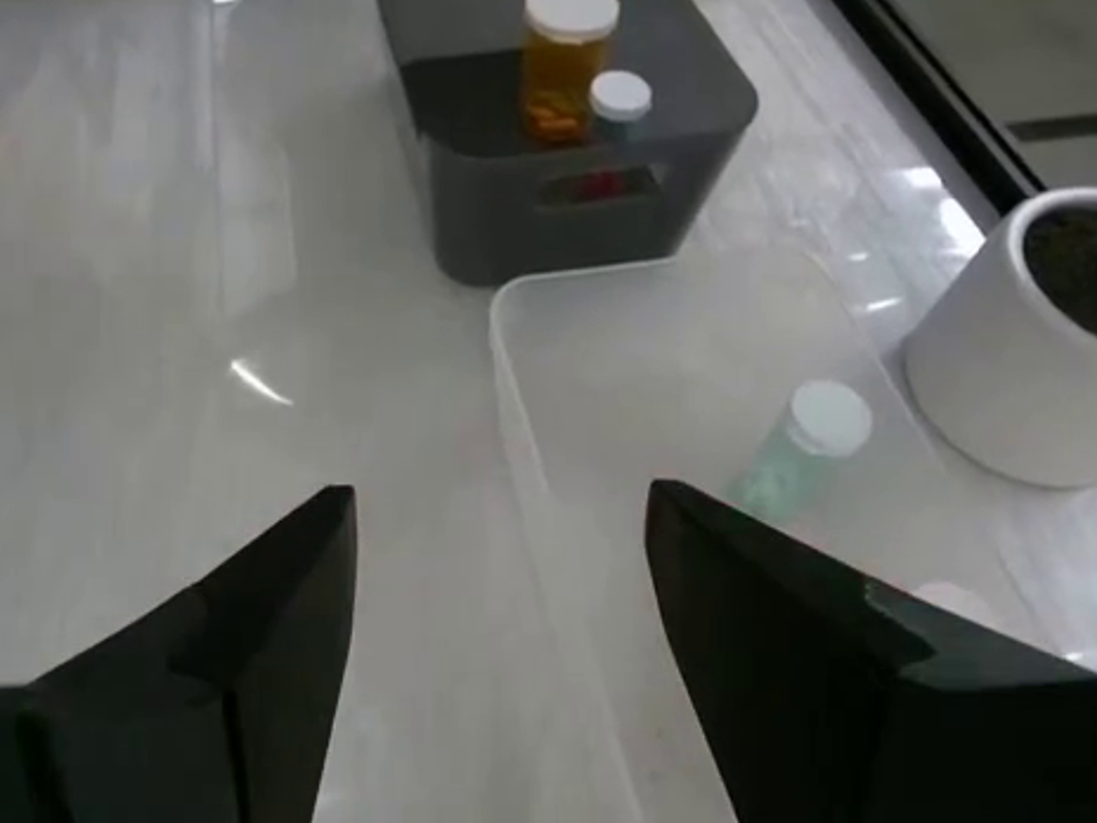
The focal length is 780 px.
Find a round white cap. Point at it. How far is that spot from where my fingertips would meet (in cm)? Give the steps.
Where the fingertips would meet: at (520, 525), depth ~ 10.9 cm
Round white cap: at (620, 91), depth ~ 33.4 cm
Ahead = object depth - fingertip depth = 33.4 - 10.9 = 22.5 cm
Right of the fingertips ~ 6.5 cm
Down from the fingertips ~ -14.9 cm
Total distance = sqrt(ahead**2 + right**2 + down**2) = sqrt(22.5**2 + 6.5**2 + (-14.9)**2) = 27.8 cm
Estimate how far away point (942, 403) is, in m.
0.314
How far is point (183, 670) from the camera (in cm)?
6.1
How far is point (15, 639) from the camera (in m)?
0.264
